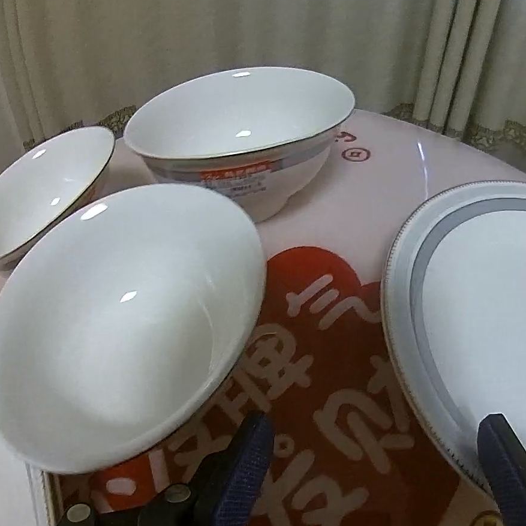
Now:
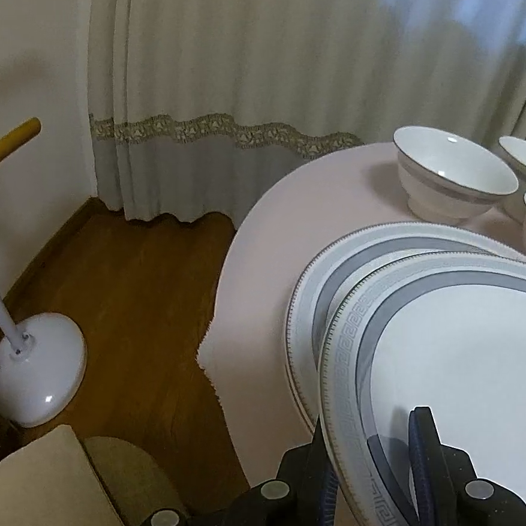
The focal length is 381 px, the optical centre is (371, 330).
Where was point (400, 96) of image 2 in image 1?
[300, 39]
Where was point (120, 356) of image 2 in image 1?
hidden
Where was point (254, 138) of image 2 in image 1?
hidden
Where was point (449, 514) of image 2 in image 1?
on the gripper
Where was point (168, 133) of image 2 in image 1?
hidden
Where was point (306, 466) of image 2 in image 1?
on the gripper
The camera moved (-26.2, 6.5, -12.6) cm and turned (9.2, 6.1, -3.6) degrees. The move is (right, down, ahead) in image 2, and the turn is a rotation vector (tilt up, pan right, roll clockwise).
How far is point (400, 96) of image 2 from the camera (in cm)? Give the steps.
Match in image 1: (300, 39)
Lens distortion: too large to triangulate
Estimated depth ≈ 83.0 cm
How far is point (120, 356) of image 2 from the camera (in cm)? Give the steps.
Match in image 1: hidden, so can't triangulate
Estimated depth ≈ 87.4 cm
